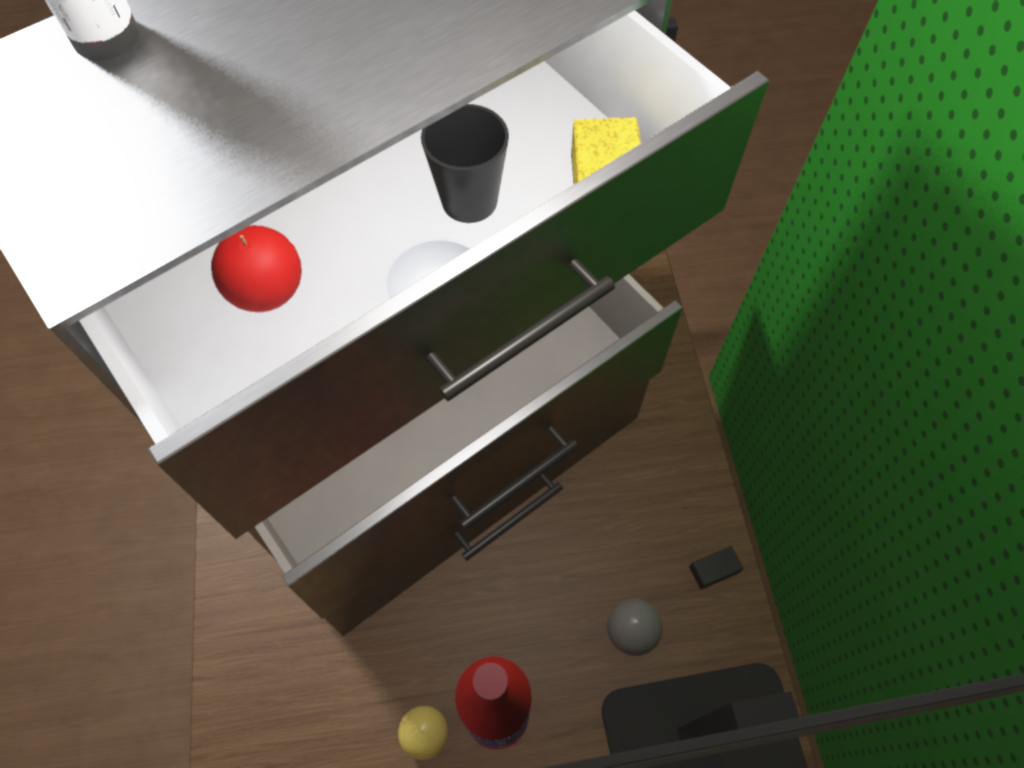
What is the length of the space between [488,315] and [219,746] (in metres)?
0.689

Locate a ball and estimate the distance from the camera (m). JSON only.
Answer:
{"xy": [423, 732], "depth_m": 0.913}

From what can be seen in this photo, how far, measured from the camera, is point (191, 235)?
1.690ft

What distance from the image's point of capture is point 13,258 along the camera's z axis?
0.507 metres

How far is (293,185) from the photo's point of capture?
53.3 centimetres

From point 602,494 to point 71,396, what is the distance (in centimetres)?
134.8

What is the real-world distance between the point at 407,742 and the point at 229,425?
0.583 m

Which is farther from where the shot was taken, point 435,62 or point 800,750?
point 800,750

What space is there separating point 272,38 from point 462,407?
485 millimetres

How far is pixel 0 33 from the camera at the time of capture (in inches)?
94.01

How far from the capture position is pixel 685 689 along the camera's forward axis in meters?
0.976

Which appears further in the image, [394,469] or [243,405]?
[394,469]

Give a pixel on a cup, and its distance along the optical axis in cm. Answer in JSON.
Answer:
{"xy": [467, 147], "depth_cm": 70.0}

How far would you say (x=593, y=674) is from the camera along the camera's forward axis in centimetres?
99.4

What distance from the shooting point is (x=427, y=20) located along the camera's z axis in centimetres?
60.5

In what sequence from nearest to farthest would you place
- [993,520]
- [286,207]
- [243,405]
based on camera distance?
[243,405], [286,207], [993,520]

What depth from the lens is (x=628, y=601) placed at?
0.982 metres

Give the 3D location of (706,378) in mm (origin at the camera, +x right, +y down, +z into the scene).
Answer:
(443, -13, 1863)

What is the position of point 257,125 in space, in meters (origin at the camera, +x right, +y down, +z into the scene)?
(-0.173, -0.176, 0.557)
